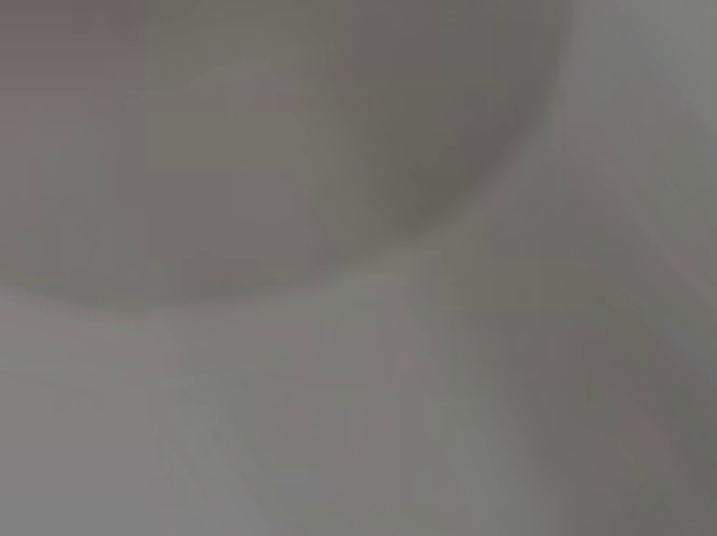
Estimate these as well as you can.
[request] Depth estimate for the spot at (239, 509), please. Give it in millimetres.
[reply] 225 millimetres.
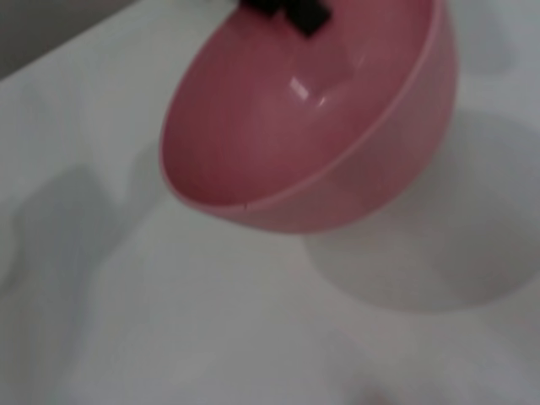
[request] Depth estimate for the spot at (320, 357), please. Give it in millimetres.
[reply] 267 millimetres.
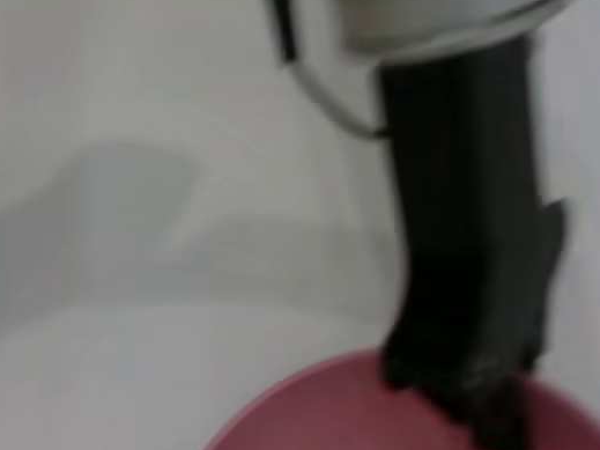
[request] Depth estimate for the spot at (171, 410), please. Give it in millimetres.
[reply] 313 millimetres.
